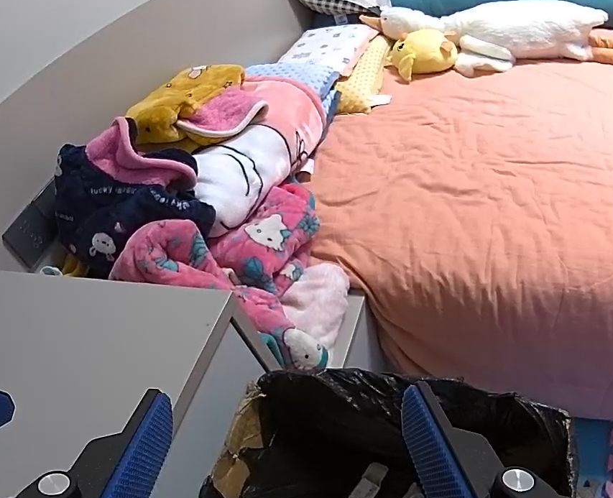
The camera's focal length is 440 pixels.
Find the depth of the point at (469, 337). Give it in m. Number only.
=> 0.745
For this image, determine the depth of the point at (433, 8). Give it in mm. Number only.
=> 1408
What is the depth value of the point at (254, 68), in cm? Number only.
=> 119.5
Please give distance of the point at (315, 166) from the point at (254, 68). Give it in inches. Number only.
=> 15.9
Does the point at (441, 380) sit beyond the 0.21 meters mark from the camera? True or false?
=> true
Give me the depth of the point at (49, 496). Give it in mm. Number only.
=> 71
